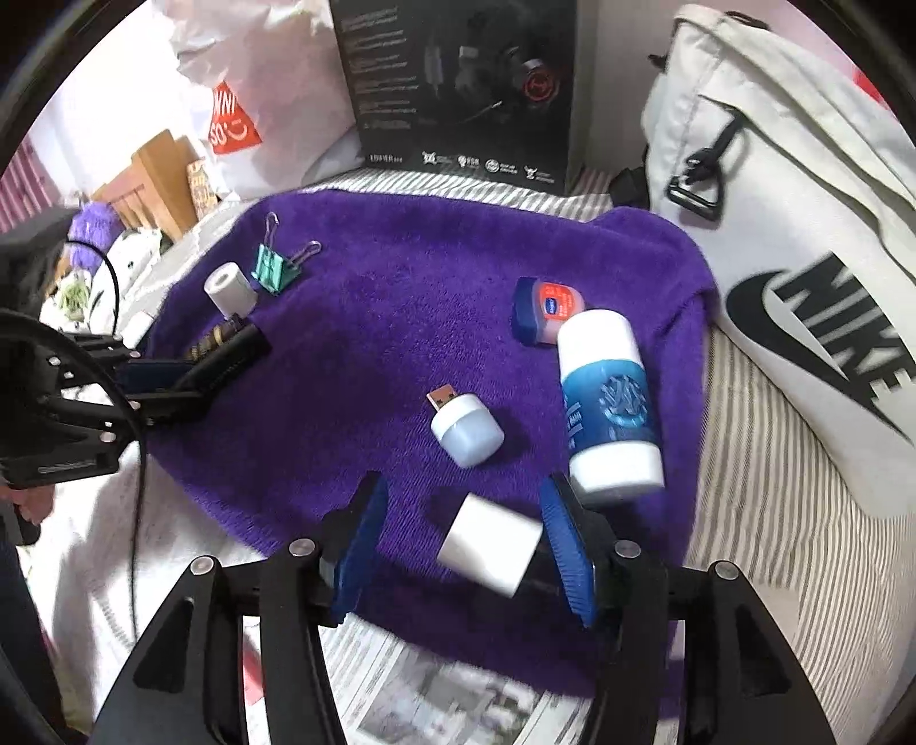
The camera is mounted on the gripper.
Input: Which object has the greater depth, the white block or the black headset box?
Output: the black headset box
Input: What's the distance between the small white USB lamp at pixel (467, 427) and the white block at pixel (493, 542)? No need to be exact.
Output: roughly 4 cm
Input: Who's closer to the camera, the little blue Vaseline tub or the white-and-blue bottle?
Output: the white-and-blue bottle
